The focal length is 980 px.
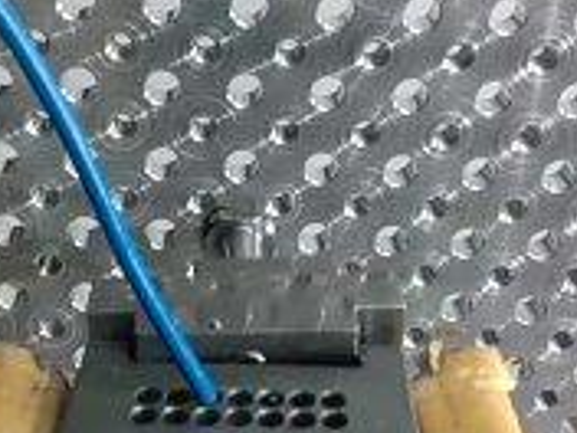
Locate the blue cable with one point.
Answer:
[50,96]

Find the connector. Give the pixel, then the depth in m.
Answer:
[237, 418], 0.112 m

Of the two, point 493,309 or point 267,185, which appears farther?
point 493,309

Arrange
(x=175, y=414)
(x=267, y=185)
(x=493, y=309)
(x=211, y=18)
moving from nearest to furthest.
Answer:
1. (x=175, y=414)
2. (x=211, y=18)
3. (x=267, y=185)
4. (x=493, y=309)

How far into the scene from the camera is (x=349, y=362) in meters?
0.119

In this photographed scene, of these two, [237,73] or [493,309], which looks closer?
[237,73]

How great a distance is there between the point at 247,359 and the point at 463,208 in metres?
0.145

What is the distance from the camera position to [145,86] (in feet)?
0.767

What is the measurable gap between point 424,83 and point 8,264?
115 millimetres

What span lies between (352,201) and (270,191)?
0.021m

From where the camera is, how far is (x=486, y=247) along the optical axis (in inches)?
10.23

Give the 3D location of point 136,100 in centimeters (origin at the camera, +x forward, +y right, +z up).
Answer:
(23.5, -3.6, 2.8)

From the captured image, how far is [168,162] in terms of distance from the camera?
9.59 inches

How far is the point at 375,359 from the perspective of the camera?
0.392 feet

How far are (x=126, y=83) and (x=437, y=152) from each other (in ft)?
0.256

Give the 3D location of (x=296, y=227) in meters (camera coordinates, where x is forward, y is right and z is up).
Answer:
(0.254, 0.002, -0.003)

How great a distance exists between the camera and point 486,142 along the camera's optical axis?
0.246 m

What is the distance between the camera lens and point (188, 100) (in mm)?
236

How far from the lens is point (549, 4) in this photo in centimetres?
23.1
